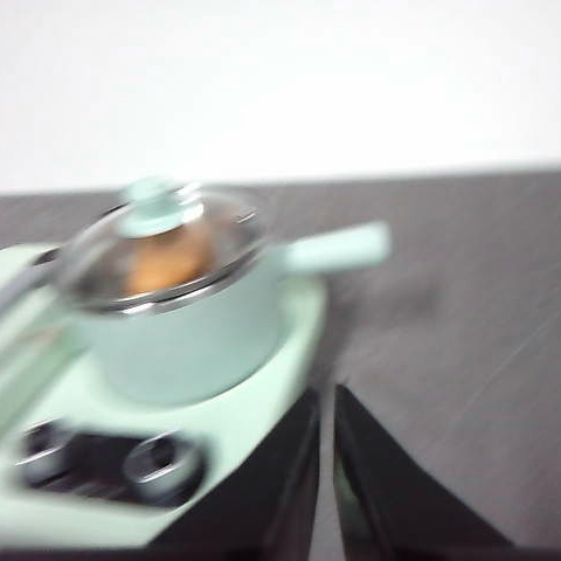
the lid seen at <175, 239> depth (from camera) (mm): 369
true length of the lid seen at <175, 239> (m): 0.149
